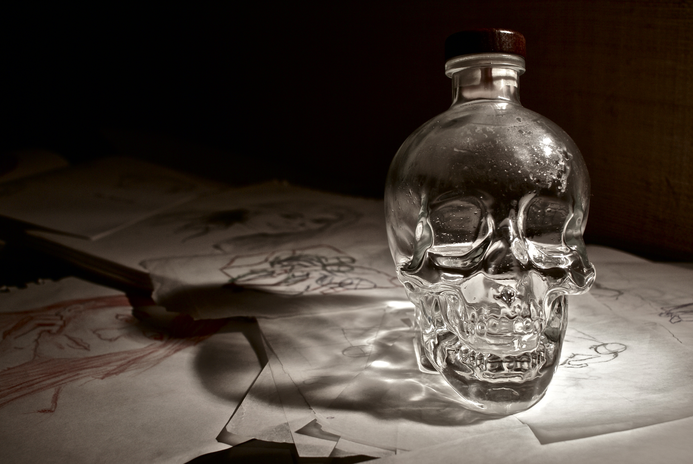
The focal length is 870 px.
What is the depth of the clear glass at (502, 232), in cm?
45.5
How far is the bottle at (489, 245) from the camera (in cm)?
45.5
